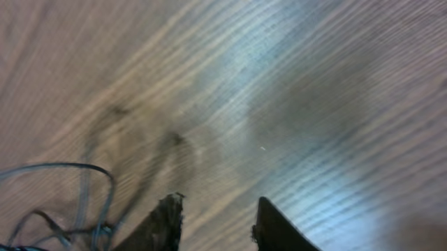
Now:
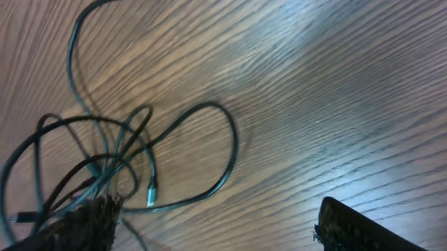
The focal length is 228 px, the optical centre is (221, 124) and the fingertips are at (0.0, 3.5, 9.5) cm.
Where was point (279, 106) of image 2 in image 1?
[229, 136]
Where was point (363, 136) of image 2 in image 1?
[301, 156]
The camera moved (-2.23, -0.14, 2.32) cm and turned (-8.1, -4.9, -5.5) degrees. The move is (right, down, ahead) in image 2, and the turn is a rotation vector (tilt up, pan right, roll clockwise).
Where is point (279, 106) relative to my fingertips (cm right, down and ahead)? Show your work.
Match in image 1: (229, 136)
Lens distortion: small
Without the rotation = (229, 136) rotated by (8.1, 4.9, 5.5) degrees = (249, 105)
Shift in x = 249 − 279 = -30 px
Pixels from centre = 249 − 221 = 28 px
Depth = (focal length × move right − pixels from centre × move ahead) / shift = (228 × (-2.23) − 28 × 2.32) / (-30) = (-508.44 − 64.96) / (-30) = -573.4 / (-30) = 19.1 cm
Right of the camera = (x − centre x) × depth / focal length = (279 − 221) × 19.1 / 228 = 4.9 cm
Down from the camera = (y − centre y) × depth / focal length = (106 − 124) × 19.1 / 228 = -1.5 cm
Offset = (right, down, depth) − fingertips = (4.9, -1.5, 19.1) − (0.0, 3.5, 9.5) = (4.9, -5.0, 9.6) cm
Between the fingers? no
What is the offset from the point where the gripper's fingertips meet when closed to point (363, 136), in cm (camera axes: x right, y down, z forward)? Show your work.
Match in image 1: (301, 156)
Lens distortion: small
Without the rotation = (301, 156) rotated by (8.1, 4.9, 5.5) degrees = (320, 133)
Shift in x = 320 − 363 = -43 px
Pixels from centre = 320 − 221 = 99 px
Depth = (focal length × move right − pixels from centre × move ahead) / shift = (228 × (-2.23) − 99 × 2.32) / (-43) = (-508.44 − 229.68) / (-43) = -738.12 / (-43) = 17.2 cm
Right of the camera = (x − centre x) × depth / focal length = (363 − 221) × 17.2 / 228 = 10.7 cm
Down from the camera = (y − centre y) × depth / focal length = (136 − 124) × 17.2 / 228 = 0.9 cm
Offset = (right, down, depth) − fingertips = (10.7, 0.9, 17.2) − (0.0, 3.5, 9.5) = (10.7, -2.6, 7.7) cm
Between the fingers? no
